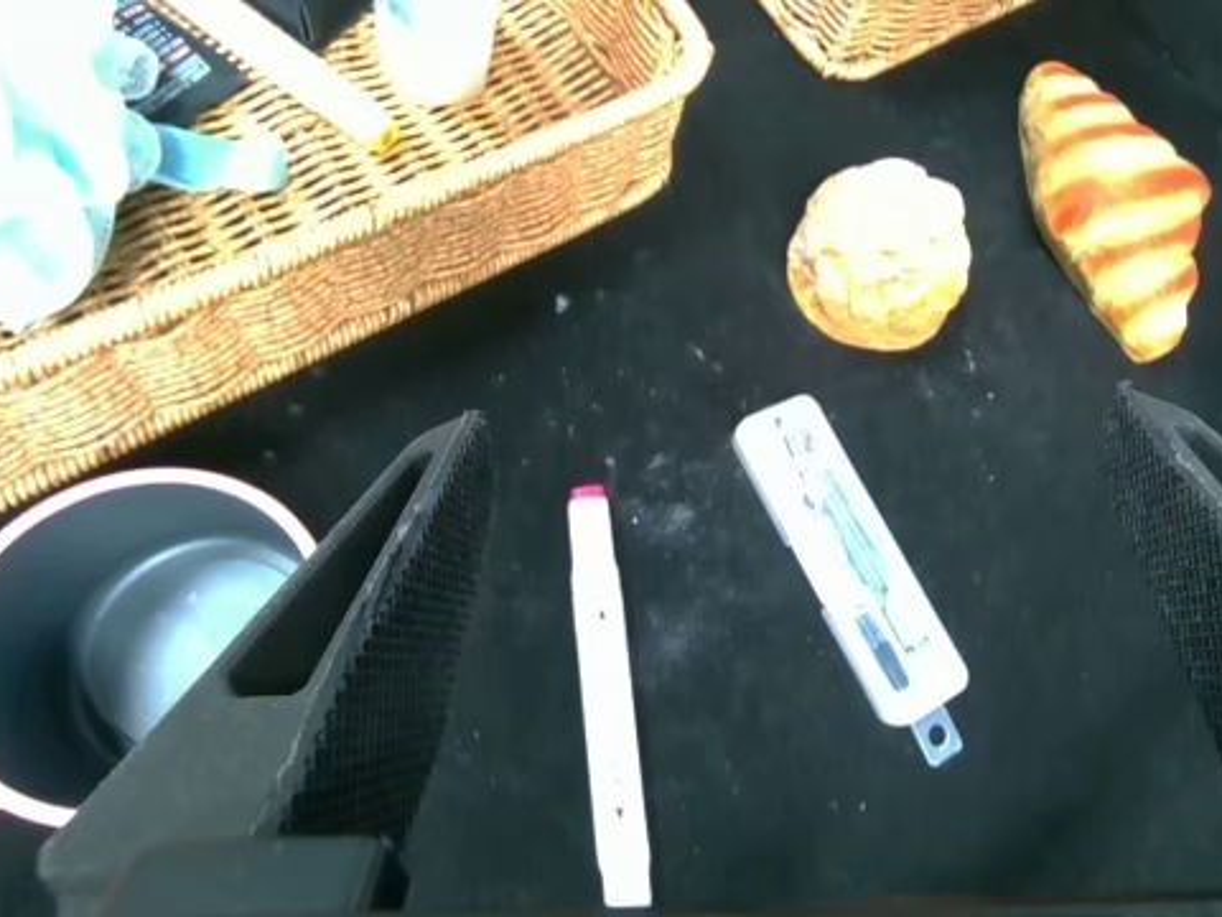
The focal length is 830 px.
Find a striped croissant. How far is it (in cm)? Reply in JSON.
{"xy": [1116, 192], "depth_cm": 36.5}
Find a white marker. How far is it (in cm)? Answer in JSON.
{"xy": [596, 582], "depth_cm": 27.7}
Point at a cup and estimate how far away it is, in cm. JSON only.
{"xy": [115, 587], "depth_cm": 24.5}
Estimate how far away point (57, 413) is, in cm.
22.9
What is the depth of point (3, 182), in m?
0.208
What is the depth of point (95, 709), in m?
0.239
